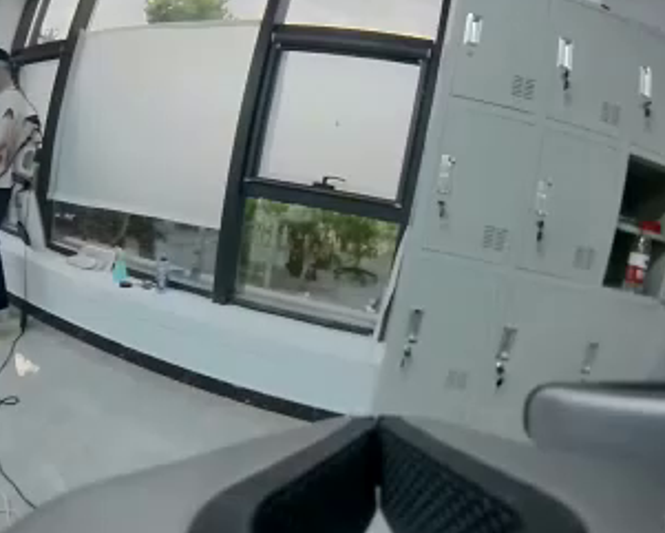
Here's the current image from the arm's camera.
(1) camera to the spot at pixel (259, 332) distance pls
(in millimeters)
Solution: 1548 millimeters
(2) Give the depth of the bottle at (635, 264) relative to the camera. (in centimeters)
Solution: 80.0 centimeters
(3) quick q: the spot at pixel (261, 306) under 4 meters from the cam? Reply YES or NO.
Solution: YES
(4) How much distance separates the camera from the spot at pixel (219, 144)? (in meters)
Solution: 1.598 meters
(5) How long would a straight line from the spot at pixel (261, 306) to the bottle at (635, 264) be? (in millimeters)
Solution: 1635 millimeters
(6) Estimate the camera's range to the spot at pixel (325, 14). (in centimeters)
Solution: 140.3 centimeters
